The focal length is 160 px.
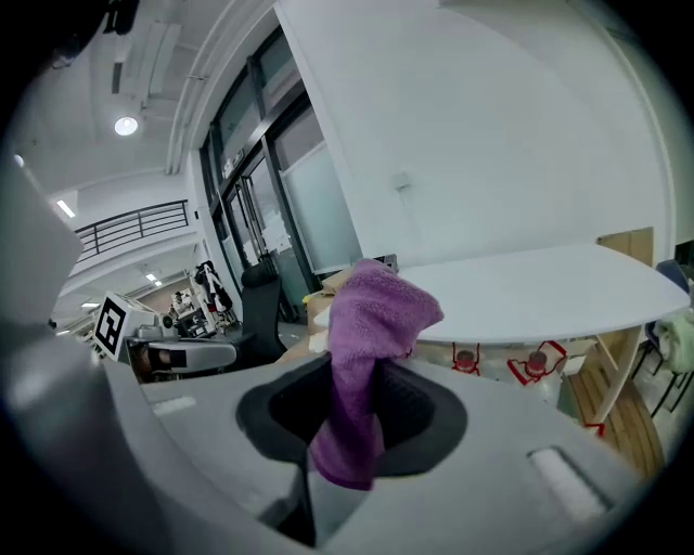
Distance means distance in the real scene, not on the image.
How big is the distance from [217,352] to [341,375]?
155 mm

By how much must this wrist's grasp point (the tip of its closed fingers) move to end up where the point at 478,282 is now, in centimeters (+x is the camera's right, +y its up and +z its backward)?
(46.4, 2.7, -38.5)

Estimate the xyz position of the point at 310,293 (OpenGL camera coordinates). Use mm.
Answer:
(-472, -223, -1973)

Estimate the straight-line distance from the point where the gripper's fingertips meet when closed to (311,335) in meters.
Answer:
1.06

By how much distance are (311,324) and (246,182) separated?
2.42 meters

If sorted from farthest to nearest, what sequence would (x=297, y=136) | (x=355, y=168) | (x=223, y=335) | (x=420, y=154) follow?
(x=223, y=335) → (x=297, y=136) → (x=355, y=168) → (x=420, y=154)

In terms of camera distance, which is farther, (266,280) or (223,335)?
(223,335)

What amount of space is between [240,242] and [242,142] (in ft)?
5.80

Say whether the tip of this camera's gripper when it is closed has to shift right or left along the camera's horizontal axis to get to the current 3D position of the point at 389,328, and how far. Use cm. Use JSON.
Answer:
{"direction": "right", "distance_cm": 3.2}

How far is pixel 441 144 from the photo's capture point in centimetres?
66.1

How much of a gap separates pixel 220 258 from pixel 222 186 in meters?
1.65

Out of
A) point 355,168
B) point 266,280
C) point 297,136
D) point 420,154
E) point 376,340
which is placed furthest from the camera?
point 297,136

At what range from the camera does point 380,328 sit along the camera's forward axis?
3.73 inches

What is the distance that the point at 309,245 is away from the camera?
6.133 ft

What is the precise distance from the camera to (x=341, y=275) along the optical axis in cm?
107.0

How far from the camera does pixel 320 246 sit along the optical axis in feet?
5.85

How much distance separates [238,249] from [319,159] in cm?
228.5

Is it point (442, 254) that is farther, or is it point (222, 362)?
point (442, 254)

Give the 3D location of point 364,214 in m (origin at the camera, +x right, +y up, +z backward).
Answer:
(0.102, 0.396, -1.025)

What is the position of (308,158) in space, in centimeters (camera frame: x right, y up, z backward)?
(-42.5, 121.8, -148.2)

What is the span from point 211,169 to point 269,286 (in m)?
3.92

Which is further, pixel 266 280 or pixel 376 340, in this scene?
pixel 266 280

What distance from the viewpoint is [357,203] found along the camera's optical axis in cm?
101.4

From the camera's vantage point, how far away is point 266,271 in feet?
3.59

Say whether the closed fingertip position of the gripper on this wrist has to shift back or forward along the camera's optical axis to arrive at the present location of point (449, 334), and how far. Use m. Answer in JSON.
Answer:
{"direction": "forward", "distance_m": 0.222}

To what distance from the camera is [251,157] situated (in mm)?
1826

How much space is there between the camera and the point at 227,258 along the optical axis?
10.829 feet
